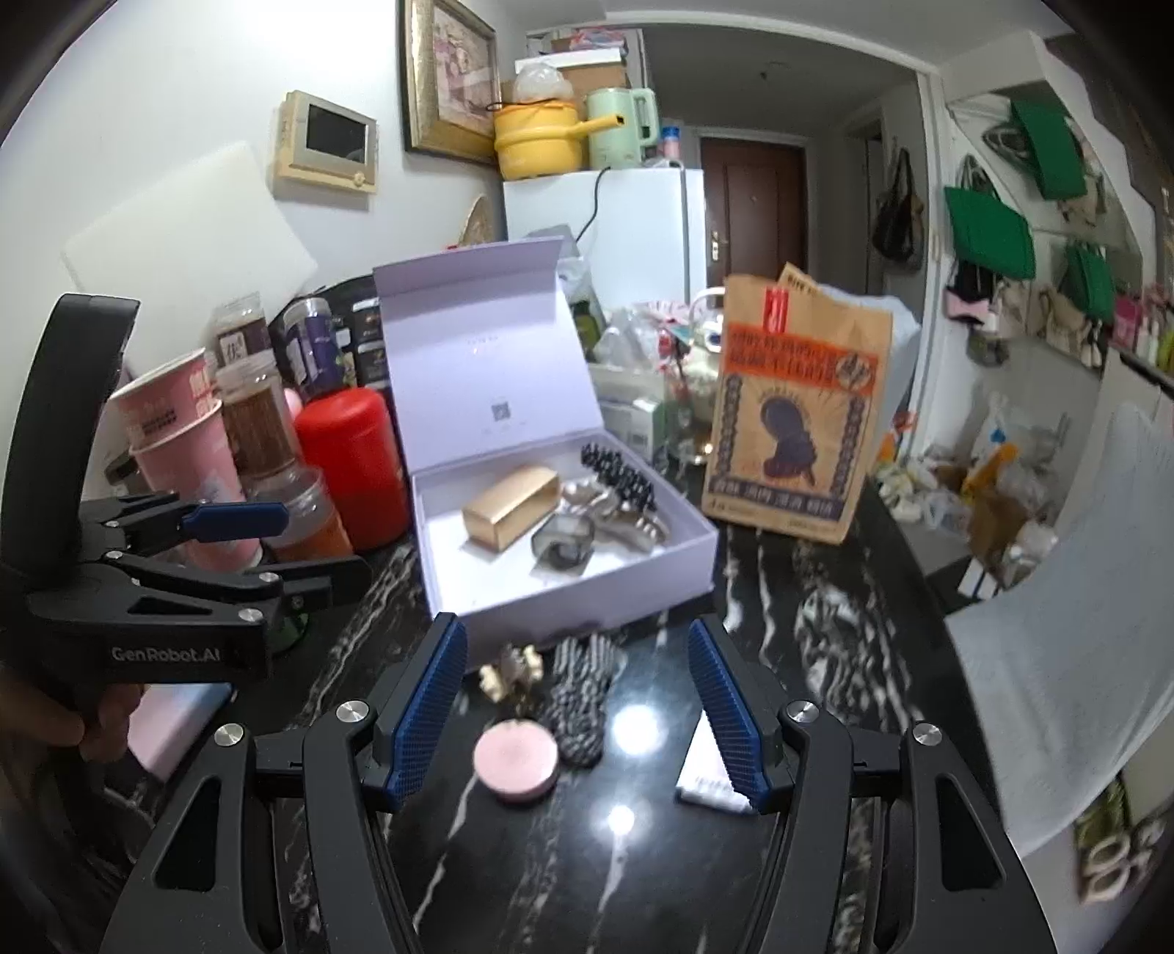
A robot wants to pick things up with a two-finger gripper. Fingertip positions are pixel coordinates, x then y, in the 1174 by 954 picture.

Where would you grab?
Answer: [[480, 704], [614, 720]]

